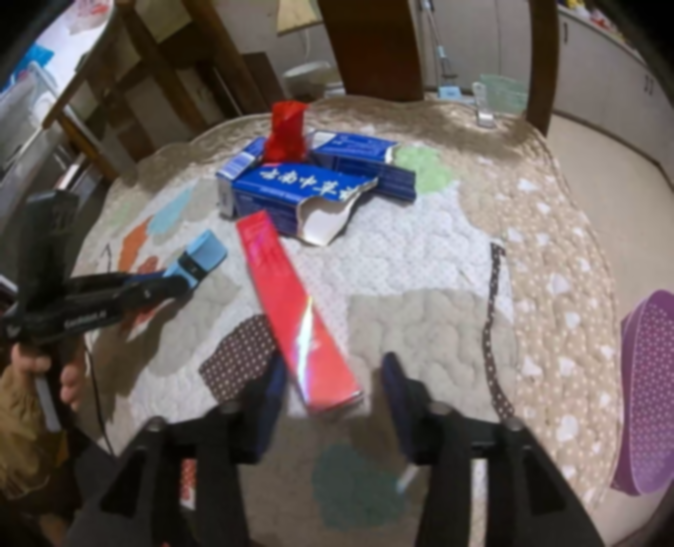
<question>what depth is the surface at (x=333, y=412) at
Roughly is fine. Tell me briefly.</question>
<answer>Roughly 13 cm.</answer>
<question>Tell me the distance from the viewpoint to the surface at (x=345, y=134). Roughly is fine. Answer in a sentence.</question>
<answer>It's roughly 21 cm from the lens.</answer>
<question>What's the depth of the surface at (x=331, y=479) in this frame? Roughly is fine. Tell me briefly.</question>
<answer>Approximately 12 cm.</answer>
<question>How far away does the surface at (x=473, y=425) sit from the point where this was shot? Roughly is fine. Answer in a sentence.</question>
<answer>It's 6 cm away.</answer>
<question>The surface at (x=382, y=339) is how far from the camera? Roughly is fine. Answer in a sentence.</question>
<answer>Its depth is about 15 cm.</answer>
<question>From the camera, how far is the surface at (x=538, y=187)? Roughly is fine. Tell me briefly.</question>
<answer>About 16 cm.</answer>
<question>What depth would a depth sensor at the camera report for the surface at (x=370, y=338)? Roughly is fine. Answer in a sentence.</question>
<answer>It's 15 cm away.</answer>
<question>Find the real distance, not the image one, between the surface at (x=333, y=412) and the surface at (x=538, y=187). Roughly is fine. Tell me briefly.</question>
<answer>Around 24 cm.</answer>
